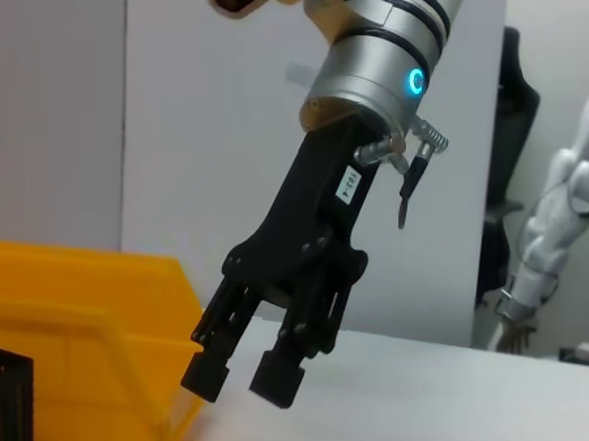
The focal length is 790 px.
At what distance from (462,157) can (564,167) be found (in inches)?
54.62

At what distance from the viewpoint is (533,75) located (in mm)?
2569

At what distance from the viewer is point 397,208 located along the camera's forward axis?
847 millimetres

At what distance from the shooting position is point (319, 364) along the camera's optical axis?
0.733 m

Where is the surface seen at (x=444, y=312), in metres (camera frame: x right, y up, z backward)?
(0.162, -0.099, -0.857)

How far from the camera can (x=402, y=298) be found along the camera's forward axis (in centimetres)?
86.2

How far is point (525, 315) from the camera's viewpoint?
1.991m

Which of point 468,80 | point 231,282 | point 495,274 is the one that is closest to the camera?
point 231,282

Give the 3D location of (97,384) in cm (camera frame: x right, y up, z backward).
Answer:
(-11.4, -9.5, -46.5)

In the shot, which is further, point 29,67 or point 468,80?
point 468,80

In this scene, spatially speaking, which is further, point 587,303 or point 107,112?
point 587,303

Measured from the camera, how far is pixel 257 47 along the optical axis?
84.6 centimetres

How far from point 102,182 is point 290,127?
0.210 meters

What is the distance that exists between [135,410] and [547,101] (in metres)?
2.349

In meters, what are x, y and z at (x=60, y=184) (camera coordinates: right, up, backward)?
(-0.226, 0.035, -0.773)

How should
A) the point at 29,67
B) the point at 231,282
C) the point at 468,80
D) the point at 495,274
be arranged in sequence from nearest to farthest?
1. the point at 231,282
2. the point at 29,67
3. the point at 468,80
4. the point at 495,274

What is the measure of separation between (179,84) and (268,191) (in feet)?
0.497

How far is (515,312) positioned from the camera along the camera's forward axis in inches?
78.49

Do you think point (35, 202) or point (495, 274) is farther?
point (495, 274)

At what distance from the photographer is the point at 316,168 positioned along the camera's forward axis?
0.434 m

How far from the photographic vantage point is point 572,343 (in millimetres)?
2541

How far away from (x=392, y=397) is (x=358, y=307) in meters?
0.209

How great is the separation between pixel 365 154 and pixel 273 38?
17.10 inches
